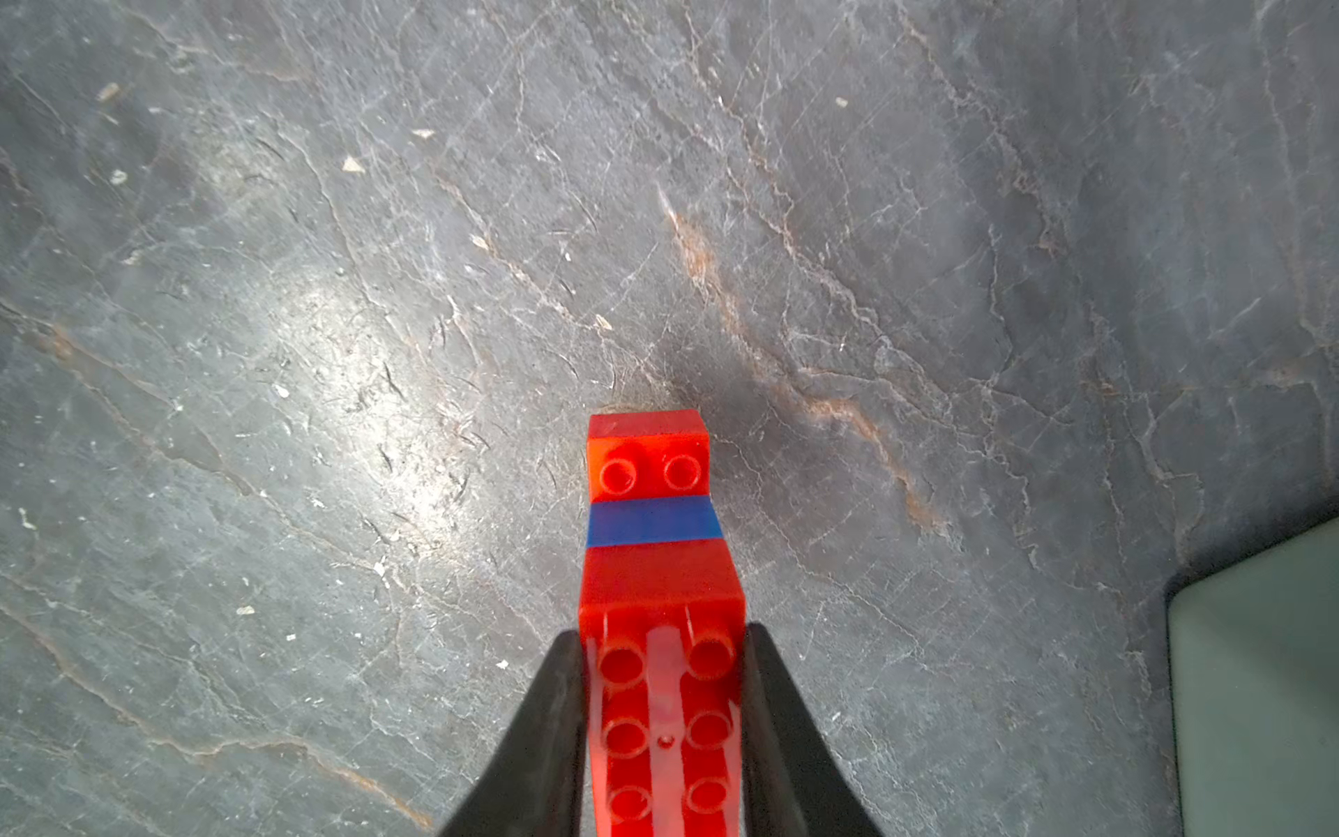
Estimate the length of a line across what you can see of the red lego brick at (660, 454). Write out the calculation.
Physical size ≈ 3.1 cm
Opposite edges: (587, 459), (708, 451)
Apparent size = √((708 − 587)² + (459 − 451)²) = 121 px
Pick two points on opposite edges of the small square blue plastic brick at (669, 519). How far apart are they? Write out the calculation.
Physical size ≈ 3.0 cm
Opposite edges: (588, 525), (716, 516)
Apparent size = √((716 − 588)² + (525 − 516)²) = 128 px
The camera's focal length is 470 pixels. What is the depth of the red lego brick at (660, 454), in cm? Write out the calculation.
Depth = focal length × physical size ÷ apparent size = 470 × 3.1 ÷ 121 = 12.0 cm
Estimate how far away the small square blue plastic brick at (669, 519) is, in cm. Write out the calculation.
Depth = focal length × physical size ÷ apparent size = 470 × 3.0 ÷ 128 = 11.0 cm
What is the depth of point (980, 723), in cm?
24.3
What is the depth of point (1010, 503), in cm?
20.6
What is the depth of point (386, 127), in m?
0.143
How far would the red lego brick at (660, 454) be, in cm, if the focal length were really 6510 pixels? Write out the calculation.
Depth = focal length × physical size ÷ apparent size = 6510 × 3.1 ÷ 121 = 166.8 cm
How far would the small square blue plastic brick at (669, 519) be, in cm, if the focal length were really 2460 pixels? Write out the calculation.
Depth = focal length × physical size ÷ apparent size = 2460 × 3.0 ÷ 128 = 57.7 cm
